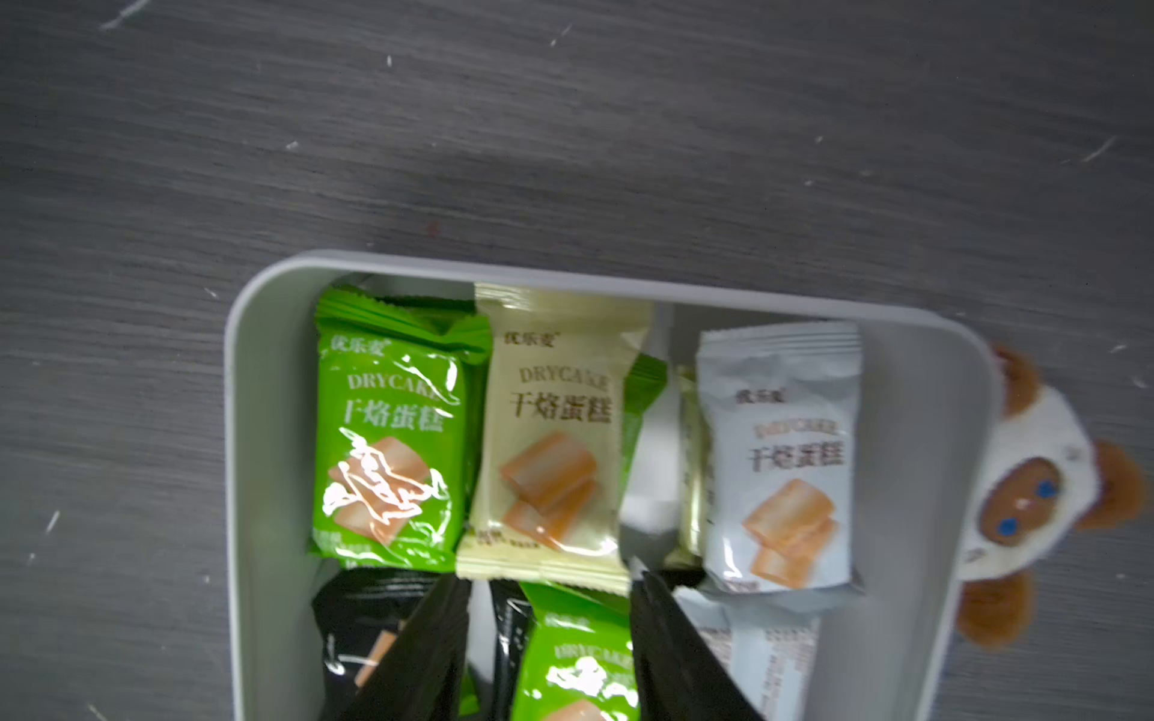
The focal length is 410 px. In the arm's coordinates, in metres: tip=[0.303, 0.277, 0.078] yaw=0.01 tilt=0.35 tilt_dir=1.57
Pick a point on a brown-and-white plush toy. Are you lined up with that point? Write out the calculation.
Brown-and-white plush toy: pixel (1029, 486)
Going straight down, the gripper lands at: (563, 540)
Gap right in the image ≈ 0.145 m
Gap up in the image ≈ 0.012 m
Image right, in the arm's axes = (cos(yaw), sin(yaw)) = (cos(0.01), sin(0.01)) = (1.000, 0.010)
Image up, in the arm's axes = (-sin(yaw), cos(yaw)) = (-0.010, 1.000)
Move = gap right × image right + gap up × image up = 0.145 × (1.000, 0.010) + 0.012 × (-0.010, 1.000) = (0.145, 0.013) m
Goal = tip + move = (0.303, 0.277) + (0.145, 0.013) = (0.448, 0.290) m
Distance to move = √(0.145² + 0.013²) = 0.146 m
Lined up (within 0.02 m)? 0.146 ≥ 0.02, so no
